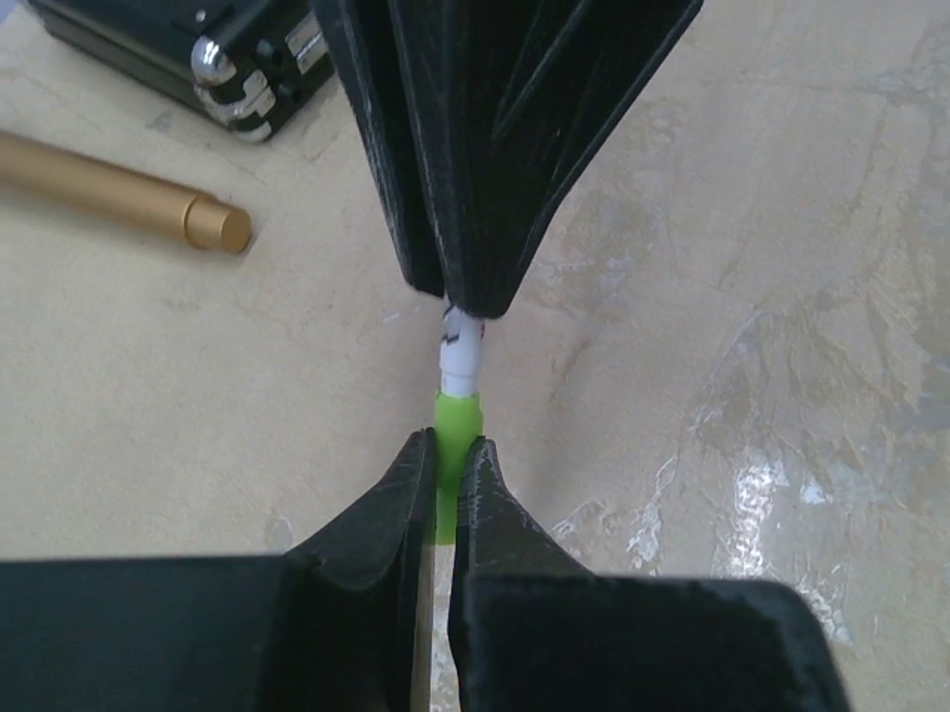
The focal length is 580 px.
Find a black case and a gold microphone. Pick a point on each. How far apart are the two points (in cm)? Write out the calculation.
Black case: pixel (245, 63), depth ≈ 29.8 cm
Gold microphone: pixel (186, 214), depth ≈ 29.3 cm
Offset across the image ≈ 8.5 cm
Depth offset = 29.8 - 29.3 = 0.5 cm
Total distance = √(offset across the image² + depth offset²) = √(8.5² + 0.5²) = 8.5 cm
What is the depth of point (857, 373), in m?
0.249
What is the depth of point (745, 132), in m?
0.305
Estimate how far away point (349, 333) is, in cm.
28.5
